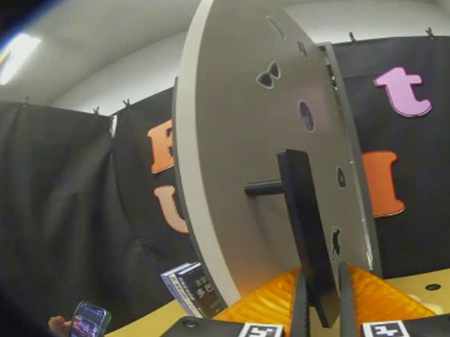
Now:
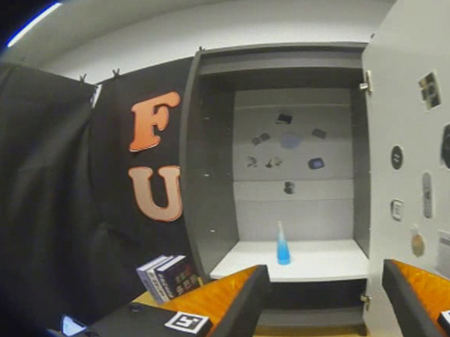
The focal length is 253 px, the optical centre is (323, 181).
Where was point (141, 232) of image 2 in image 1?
[171, 245]
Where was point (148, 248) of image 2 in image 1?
[175, 258]
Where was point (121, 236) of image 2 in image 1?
[154, 251]
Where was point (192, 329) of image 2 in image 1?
on the gripper
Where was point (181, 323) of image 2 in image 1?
on the gripper
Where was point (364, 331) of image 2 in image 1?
out of view
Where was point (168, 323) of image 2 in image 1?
on the gripper
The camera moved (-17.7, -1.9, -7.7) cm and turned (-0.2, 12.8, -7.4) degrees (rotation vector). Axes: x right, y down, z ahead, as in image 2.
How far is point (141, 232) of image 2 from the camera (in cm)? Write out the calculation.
Match in image 1: (171, 245)
Lens distortion: too large to triangulate
Depth ≈ 99.0 cm
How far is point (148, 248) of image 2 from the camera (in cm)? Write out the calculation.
Match in image 1: (175, 258)
Lens distortion: too large to triangulate
Depth ≈ 98.4 cm
